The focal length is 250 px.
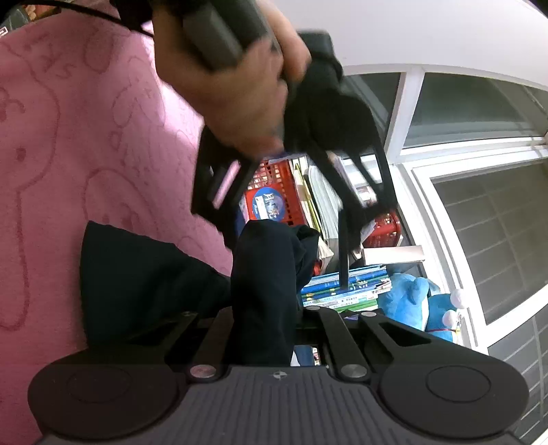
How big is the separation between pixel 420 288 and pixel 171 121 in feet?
1.800

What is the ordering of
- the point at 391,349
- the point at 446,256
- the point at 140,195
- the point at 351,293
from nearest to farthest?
the point at 391,349, the point at 140,195, the point at 351,293, the point at 446,256

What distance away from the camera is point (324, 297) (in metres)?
0.528

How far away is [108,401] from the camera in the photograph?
1.51 inches

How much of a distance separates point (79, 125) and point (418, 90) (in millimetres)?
772

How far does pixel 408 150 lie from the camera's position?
823mm

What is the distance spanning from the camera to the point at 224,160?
6.07 inches

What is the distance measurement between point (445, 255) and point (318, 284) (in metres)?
0.460

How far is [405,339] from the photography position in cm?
7.4

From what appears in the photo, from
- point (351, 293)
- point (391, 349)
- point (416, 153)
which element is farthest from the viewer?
point (416, 153)

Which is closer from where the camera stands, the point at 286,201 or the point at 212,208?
the point at 212,208

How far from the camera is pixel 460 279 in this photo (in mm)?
650

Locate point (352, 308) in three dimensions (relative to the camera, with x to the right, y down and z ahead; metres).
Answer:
(0.157, 0.152, 0.525)

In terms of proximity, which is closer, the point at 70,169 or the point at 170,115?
the point at 70,169

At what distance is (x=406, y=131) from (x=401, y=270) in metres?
0.463

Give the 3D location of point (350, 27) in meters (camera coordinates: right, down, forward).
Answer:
(0.135, -0.400, 0.356)

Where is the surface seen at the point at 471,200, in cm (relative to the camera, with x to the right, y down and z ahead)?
(78.2, -15.4, 83.5)

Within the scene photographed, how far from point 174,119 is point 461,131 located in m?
1.044

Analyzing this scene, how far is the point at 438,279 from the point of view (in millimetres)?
674

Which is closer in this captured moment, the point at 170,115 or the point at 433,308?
the point at 170,115

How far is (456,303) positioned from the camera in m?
0.497

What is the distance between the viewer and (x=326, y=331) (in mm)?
79

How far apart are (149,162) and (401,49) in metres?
0.557
